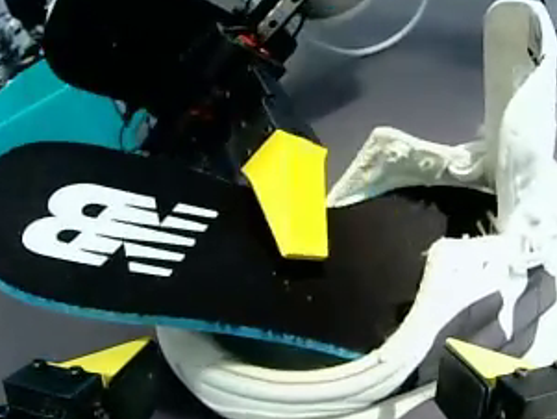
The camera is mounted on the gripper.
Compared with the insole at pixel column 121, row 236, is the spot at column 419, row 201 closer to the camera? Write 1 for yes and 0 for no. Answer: 0
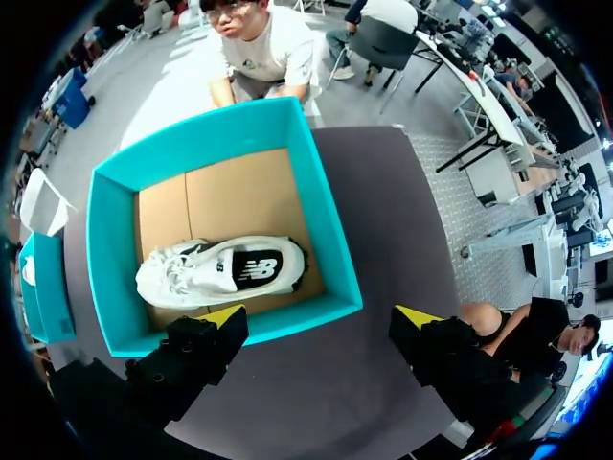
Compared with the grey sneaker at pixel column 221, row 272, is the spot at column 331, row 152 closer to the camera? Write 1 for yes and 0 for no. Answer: 0
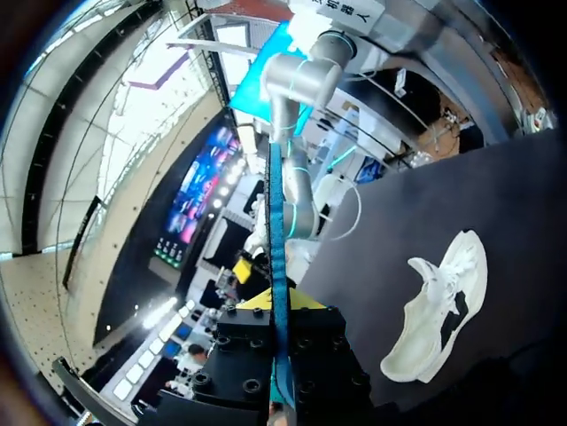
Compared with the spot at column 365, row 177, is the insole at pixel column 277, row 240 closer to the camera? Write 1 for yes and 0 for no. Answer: 1
